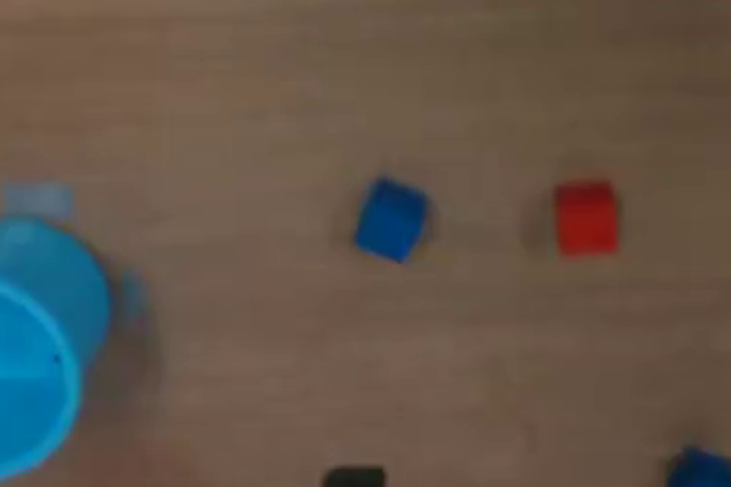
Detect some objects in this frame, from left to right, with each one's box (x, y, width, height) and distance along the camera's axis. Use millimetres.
1. blue cube: [355, 177, 73, 85], 528 mm
2. red cube: [556, 181, 63, 75], 529 mm

